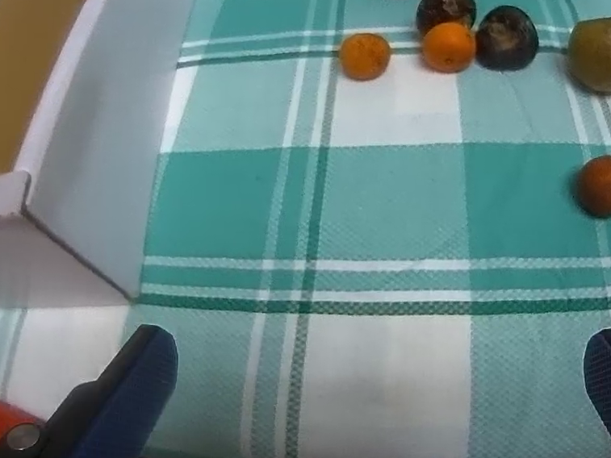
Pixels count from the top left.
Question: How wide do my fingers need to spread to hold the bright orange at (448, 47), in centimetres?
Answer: 3.3cm

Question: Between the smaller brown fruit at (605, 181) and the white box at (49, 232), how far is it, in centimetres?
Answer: 25.8cm

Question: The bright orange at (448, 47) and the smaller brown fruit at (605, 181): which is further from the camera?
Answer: The bright orange

